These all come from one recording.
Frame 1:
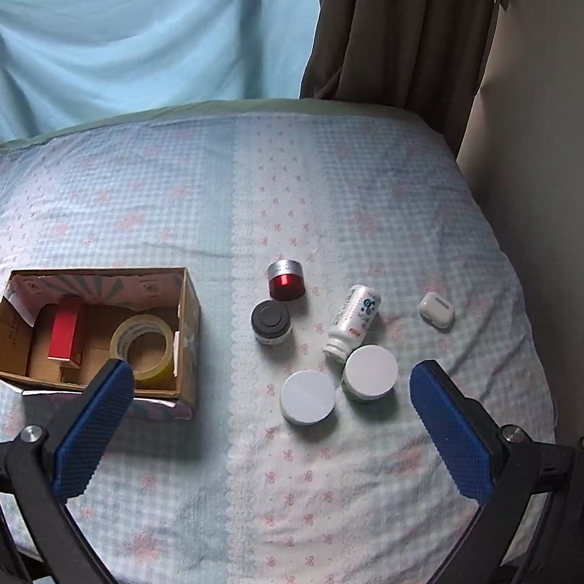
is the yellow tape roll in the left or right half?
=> Left
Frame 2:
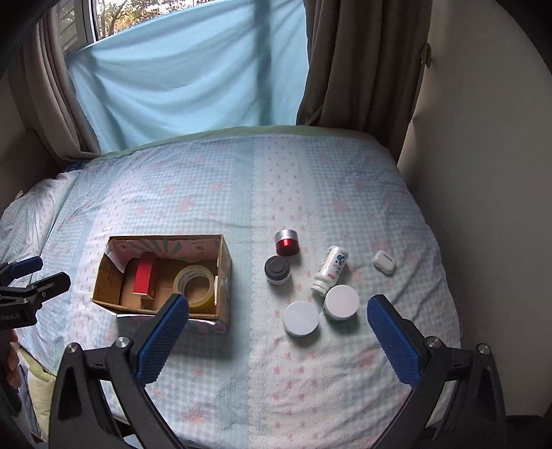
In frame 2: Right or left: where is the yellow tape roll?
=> Left
